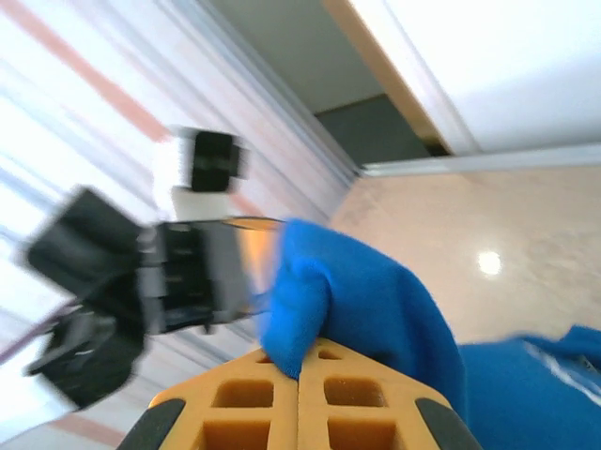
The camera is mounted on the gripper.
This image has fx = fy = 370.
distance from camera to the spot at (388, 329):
9.5cm
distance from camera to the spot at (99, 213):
26.3cm
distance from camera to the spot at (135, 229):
28.2cm
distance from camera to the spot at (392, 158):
231.1cm
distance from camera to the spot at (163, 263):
21.5cm
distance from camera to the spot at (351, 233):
78.4cm
